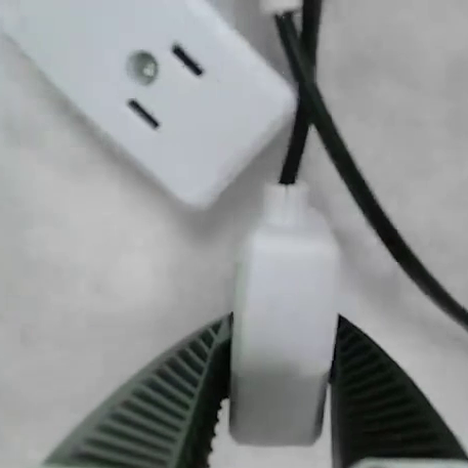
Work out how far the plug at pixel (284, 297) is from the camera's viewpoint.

That's 92mm.

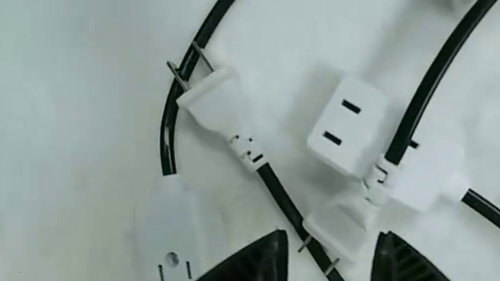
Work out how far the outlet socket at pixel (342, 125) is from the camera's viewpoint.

That's 152mm.

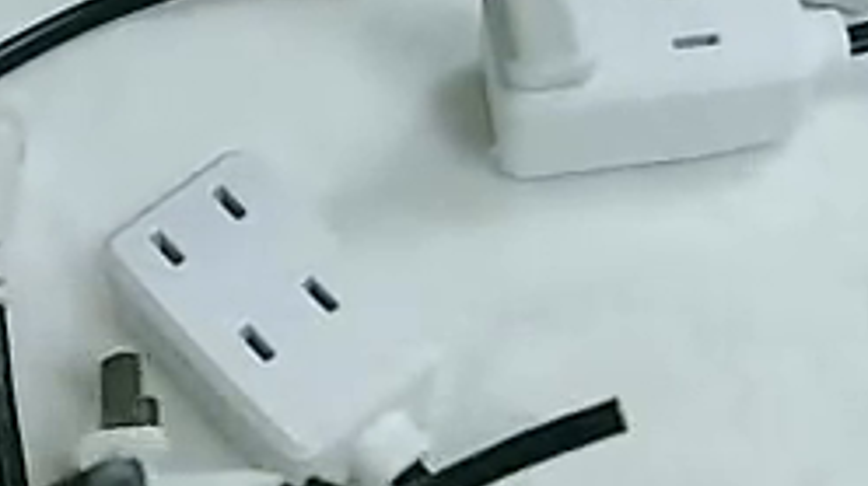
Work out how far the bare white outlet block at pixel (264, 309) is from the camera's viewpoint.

That's 235mm.

